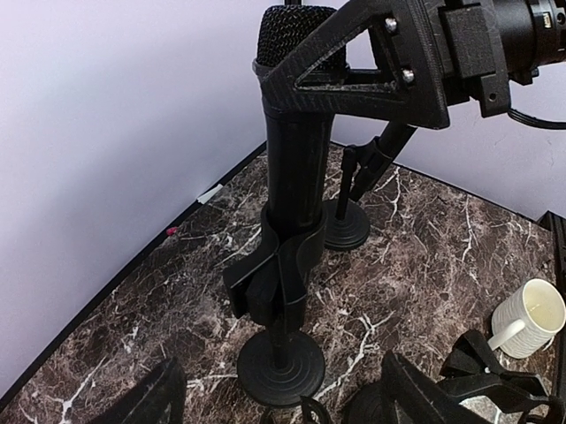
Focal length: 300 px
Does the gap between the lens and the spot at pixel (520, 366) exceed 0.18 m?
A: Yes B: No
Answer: A
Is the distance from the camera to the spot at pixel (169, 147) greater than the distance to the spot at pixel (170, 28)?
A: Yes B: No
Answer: A
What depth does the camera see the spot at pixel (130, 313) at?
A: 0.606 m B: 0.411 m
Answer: B
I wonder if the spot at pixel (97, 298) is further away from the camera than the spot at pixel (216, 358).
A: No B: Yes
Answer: B
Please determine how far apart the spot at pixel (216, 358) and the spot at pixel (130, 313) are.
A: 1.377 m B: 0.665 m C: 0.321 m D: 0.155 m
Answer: D
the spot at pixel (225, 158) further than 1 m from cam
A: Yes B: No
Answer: B
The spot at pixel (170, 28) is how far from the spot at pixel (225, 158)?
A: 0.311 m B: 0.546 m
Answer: A
